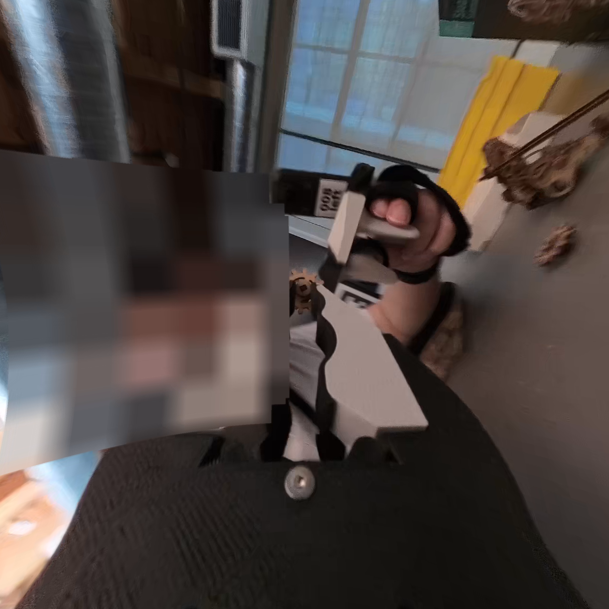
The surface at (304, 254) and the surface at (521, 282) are 1.65 meters apart.
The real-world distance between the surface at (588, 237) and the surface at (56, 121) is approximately 2.32 meters.
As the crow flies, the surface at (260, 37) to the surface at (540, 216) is 2.97 meters.
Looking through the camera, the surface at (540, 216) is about 0.23 meters away.
